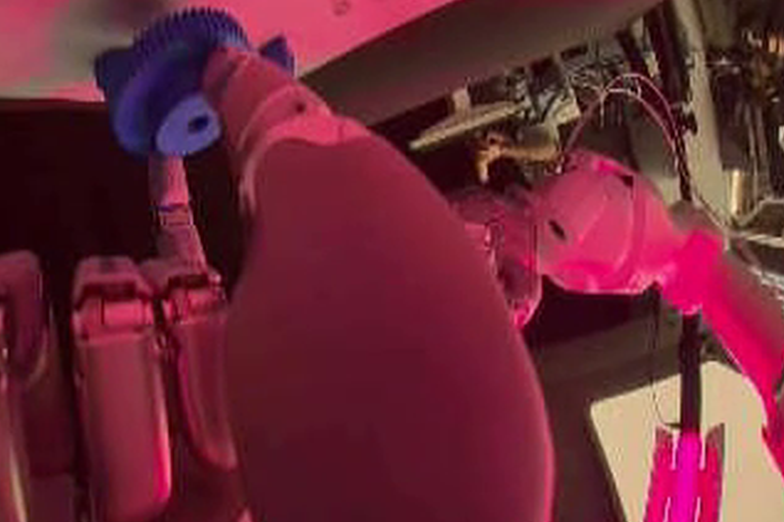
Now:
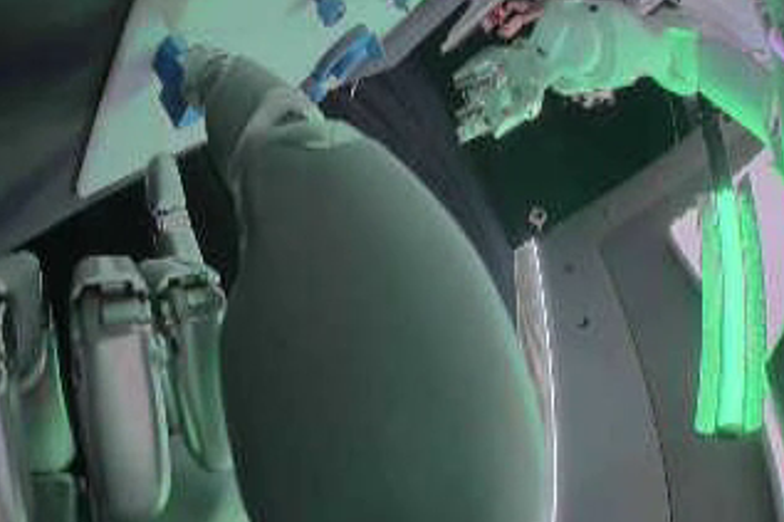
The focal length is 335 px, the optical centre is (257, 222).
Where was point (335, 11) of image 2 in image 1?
moved
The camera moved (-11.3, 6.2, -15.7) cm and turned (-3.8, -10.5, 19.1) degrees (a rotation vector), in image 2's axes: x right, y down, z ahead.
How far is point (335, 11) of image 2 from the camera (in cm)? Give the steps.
Same point in image 1: it moved, so can't triangulate
Depth by eye ≈ 13.2 cm
